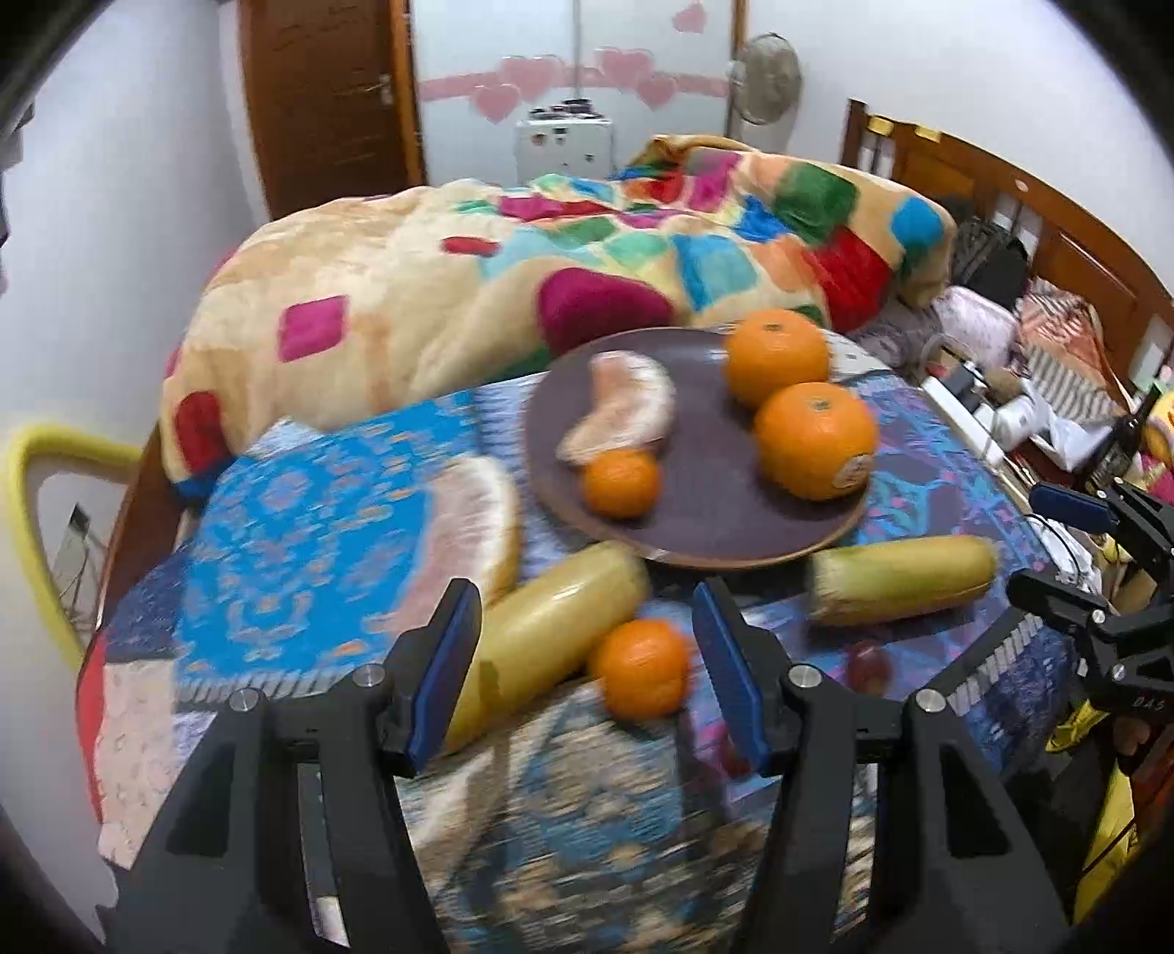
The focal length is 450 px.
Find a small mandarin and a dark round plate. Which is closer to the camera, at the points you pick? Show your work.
Small mandarin: at (621, 481), depth ≈ 18.6 cm
Dark round plate: at (705, 507), depth ≈ 21.0 cm
Compare the depths: 18.6 < 21.0
Closer: small mandarin
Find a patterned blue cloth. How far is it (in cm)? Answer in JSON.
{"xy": [309, 529], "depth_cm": 21.2}
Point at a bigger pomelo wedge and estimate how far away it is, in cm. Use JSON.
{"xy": [470, 529], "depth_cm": 18.9}
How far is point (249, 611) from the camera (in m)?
0.18
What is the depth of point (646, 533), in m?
0.19
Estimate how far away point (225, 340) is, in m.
0.42
